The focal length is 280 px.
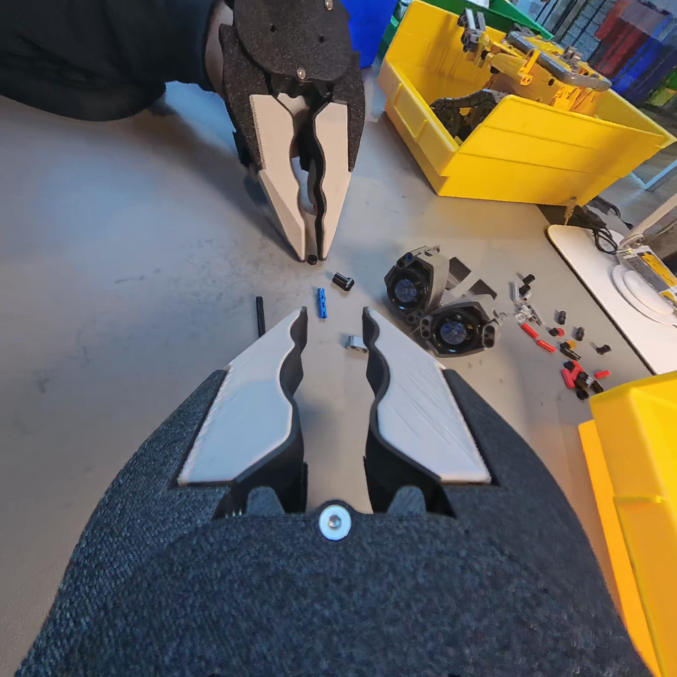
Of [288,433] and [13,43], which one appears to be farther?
[13,43]

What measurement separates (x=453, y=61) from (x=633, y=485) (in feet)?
1.639

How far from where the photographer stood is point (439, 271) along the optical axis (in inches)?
7.52

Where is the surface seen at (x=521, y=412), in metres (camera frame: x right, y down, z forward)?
(0.133, 0.054, 0.207)

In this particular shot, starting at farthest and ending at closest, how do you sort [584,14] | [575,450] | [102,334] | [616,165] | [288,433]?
[584,14] → [616,165] → [575,450] → [102,334] → [288,433]

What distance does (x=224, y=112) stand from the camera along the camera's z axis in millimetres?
293

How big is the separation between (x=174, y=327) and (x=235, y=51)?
16.4 centimetres

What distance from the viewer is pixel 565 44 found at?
3725mm

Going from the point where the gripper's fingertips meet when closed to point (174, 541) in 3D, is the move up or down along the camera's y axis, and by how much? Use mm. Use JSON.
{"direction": "down", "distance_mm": 49}

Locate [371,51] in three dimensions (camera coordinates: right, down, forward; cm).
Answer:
(5.2, -44.8, 44.3)

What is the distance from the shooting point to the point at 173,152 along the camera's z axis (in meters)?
0.242

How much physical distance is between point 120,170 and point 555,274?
42.0cm

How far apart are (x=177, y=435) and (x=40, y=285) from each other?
0.537ft

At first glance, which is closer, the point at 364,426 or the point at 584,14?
the point at 364,426

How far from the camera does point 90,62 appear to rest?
0.739ft

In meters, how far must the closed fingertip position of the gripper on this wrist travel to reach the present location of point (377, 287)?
0.088

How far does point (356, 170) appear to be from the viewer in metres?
0.307

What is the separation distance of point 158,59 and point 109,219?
6.18 inches

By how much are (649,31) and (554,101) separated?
16.776ft

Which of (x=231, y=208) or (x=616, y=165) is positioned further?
(x=616, y=165)

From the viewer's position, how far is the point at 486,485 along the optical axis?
62 mm

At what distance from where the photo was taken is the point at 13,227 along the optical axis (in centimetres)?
17.2

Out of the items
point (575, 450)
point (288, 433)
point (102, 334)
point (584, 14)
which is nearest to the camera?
point (288, 433)

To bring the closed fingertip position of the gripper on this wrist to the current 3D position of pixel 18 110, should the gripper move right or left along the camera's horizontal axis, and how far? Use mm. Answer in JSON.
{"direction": "left", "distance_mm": 246}

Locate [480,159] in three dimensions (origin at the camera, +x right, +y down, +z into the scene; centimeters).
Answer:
(14.4, -18.2, 28.8)

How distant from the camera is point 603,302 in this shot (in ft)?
0.991

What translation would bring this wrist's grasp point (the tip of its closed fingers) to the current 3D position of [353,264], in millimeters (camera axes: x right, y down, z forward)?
(12, -47, 84)
